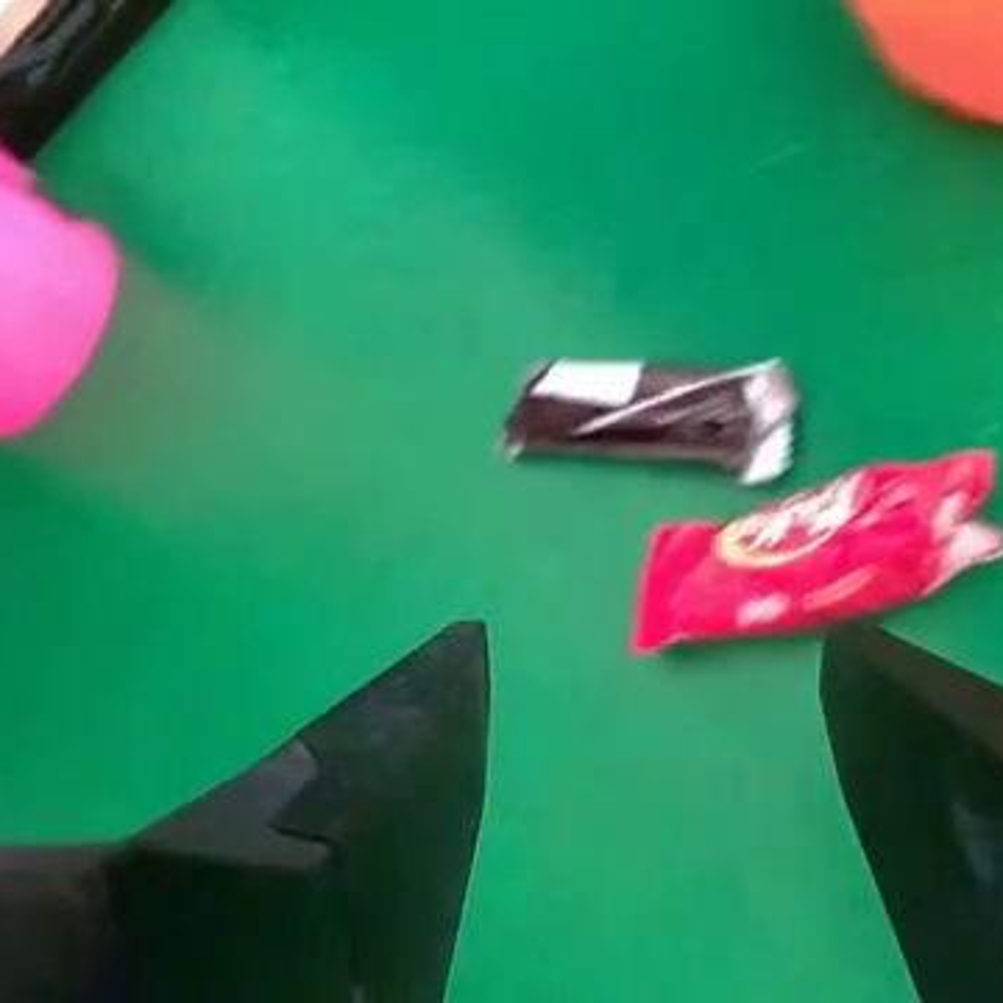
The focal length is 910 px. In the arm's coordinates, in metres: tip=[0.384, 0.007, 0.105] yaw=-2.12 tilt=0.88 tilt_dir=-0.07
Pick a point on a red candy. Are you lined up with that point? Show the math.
Red candy: at (820, 547)
Where the gripper would land, going straight down: (875, 754)
Offset right in the picture: about -0.002 m
Offset up in the picture: about 0.040 m
Picture right, in the arm's axes = (cos(yaw), sin(yaw)) = (cos(-2.12), sin(-2.12)) = (-0.522, -0.853)
Picture up, in the arm's axes = (-sin(yaw), cos(yaw)) = (0.853, -0.522)
Move = offset right * picture right + offset up * picture up = -0.002 * (-0.522, -0.853) + 0.040 * (0.853, -0.522) = (0.035, -0.019) m
Goal = tip + move = (0.384, 0.007) + (0.035, -0.019) = (0.419, -0.012) m
Length of the move = sqrt(0.035^2 + (-0.019)^2) = 0.040 m
Lined up (within 0.02 m)? 0.040 >= 0.02, so no
